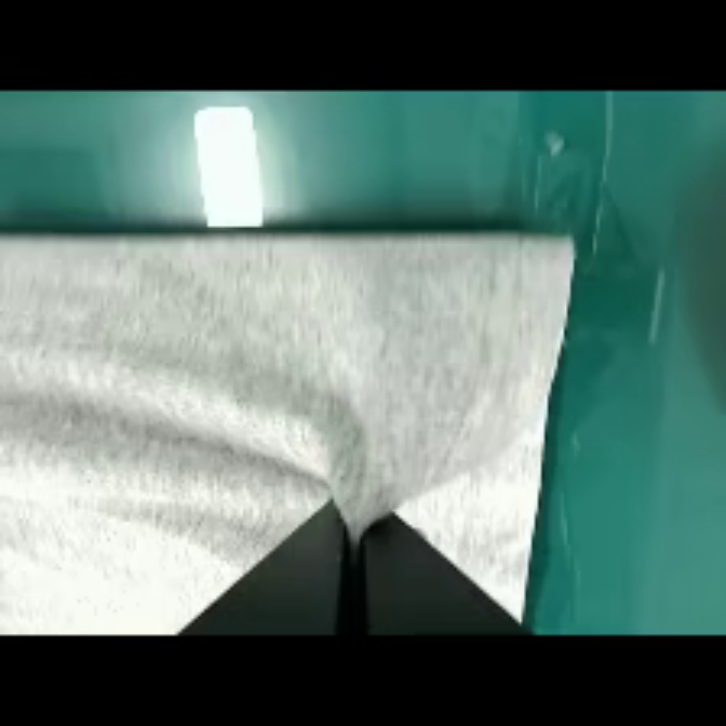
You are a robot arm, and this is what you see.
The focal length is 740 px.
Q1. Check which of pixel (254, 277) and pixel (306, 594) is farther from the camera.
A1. Pixel (254, 277).

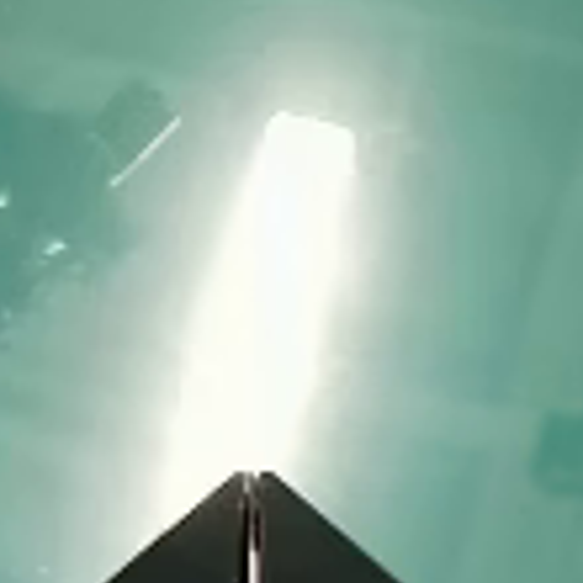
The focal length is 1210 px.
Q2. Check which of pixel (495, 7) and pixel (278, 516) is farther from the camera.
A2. Pixel (495, 7).

